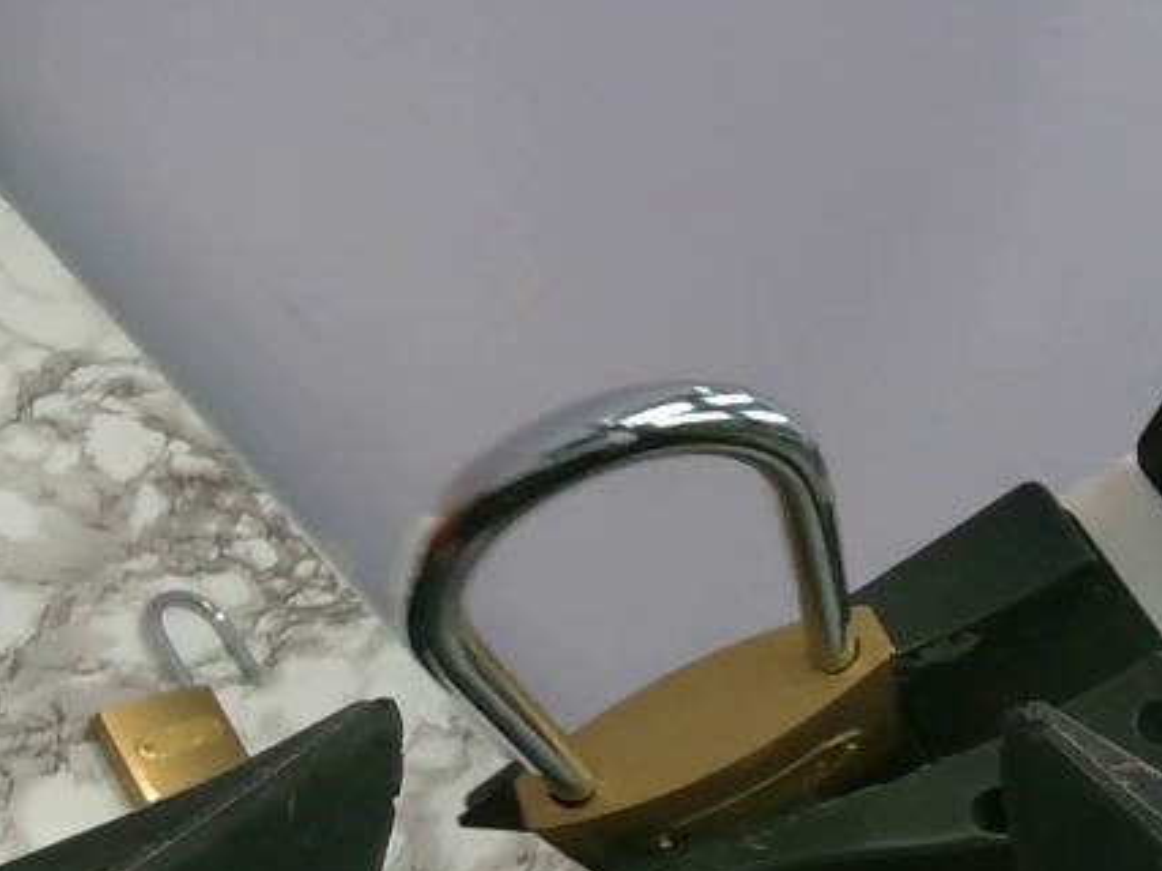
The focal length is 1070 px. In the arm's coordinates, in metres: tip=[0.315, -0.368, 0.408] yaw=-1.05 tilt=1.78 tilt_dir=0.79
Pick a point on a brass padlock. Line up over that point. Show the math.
Brass padlock: at (774, 719)
Spot straight below the gripper: (696, 729)
Gap right in the image ~ 0.006 m
Gap up in the image ~ 0.001 m
Image right, in the arm's axes = (cos(yaw), sin(yaw)) = (cos(-1.05), sin(-1.05)) = (0.498, -0.867)
Image up, in the arm's axes = (-sin(yaw), cos(yaw)) = (0.867, 0.498)
Move = gap right * image right + gap up * image up = 0.006 * (0.498, -0.867) + 0.001 * (0.867, 0.498) = (0.004, -0.005) m
Goal = tip + move = (0.315, -0.368) + (0.004, -0.005) = (0.319, -0.373) m
Distance to move = sqrt(0.004**2 + (-0.005)**2) = 0.006 m
Lined up before moving (within 0.02 m)? 0.006 < 0.02, so yes
